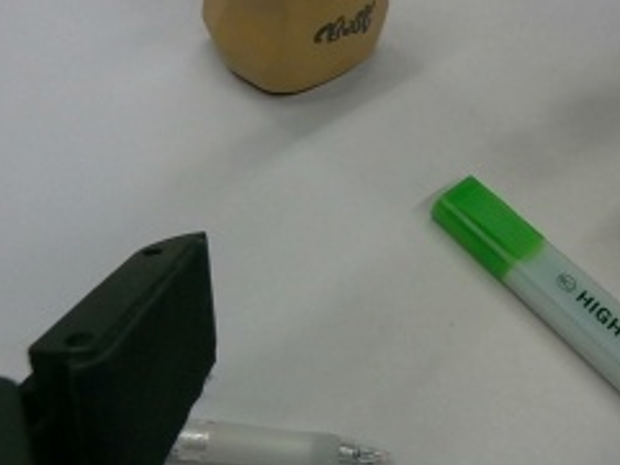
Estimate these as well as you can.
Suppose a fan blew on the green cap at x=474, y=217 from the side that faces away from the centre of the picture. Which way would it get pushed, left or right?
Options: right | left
left
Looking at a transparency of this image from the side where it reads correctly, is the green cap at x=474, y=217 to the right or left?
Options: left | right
right
